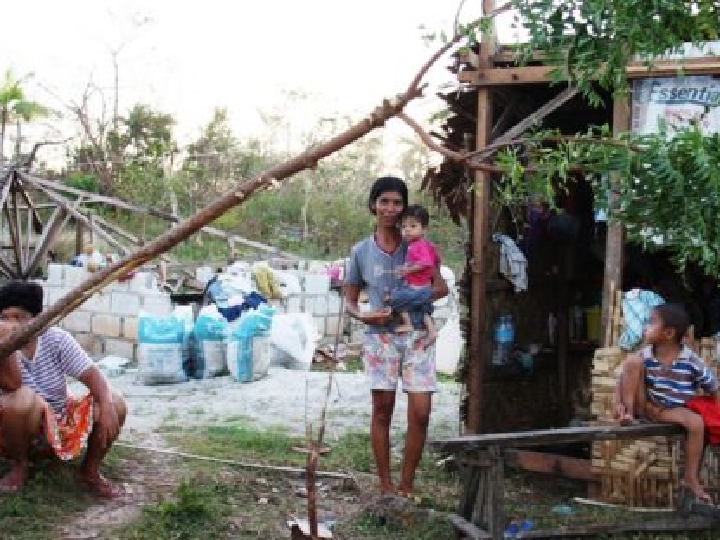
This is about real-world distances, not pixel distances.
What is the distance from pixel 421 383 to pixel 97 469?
1.85m

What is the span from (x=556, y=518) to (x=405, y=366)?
1249 mm

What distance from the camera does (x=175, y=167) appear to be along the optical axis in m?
22.7

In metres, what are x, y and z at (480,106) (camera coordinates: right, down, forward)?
(0.84, -1.14, 5.99)

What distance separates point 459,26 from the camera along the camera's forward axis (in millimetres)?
3074

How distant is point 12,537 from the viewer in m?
4.03

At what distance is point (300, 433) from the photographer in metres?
6.91

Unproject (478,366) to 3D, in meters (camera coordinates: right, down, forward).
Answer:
(0.84, 0.68, 6.08)

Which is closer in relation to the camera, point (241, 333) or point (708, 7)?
point (708, 7)

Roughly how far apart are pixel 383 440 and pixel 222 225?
1752 centimetres

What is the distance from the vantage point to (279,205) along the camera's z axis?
76.9 ft

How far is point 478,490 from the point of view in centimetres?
431

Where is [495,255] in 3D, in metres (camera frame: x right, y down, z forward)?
(1.01, -0.11, 6.40)

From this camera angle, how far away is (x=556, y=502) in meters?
5.44

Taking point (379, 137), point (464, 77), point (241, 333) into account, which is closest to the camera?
point (464, 77)

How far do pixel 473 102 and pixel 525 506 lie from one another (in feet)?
9.79

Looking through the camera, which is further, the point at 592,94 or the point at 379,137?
the point at 379,137

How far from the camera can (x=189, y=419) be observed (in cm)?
738

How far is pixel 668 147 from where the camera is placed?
9.66ft

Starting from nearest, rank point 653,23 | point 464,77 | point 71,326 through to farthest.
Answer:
1. point 653,23
2. point 464,77
3. point 71,326

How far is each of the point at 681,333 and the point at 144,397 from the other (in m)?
5.62

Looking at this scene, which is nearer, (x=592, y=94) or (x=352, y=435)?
(x=592, y=94)

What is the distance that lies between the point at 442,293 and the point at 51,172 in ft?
67.1
